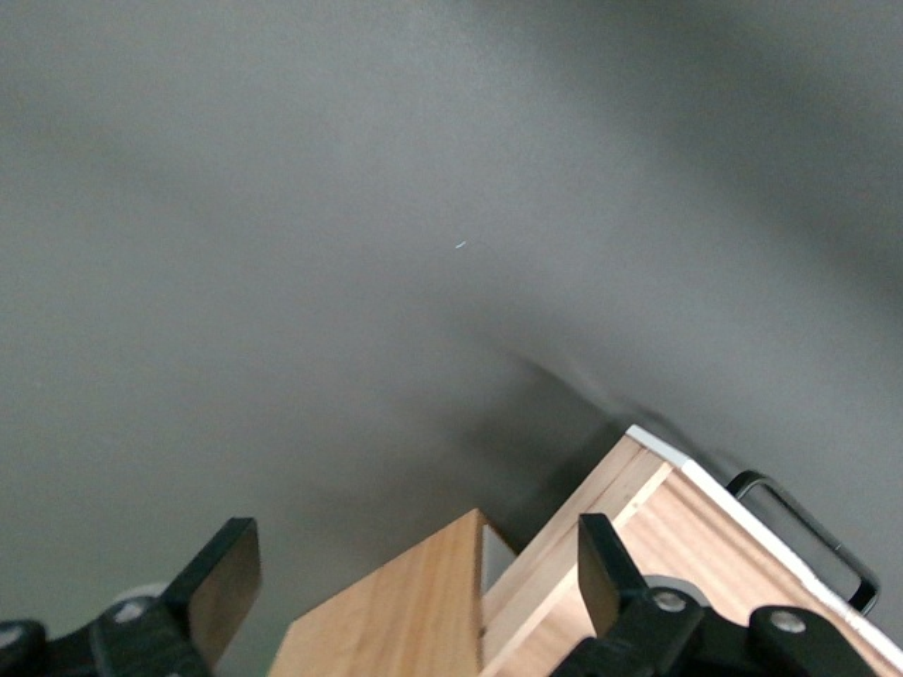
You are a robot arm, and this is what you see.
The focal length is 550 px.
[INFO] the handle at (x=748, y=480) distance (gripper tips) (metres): 0.435
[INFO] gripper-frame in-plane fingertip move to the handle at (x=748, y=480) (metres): right: 0.276, then down: 0.090
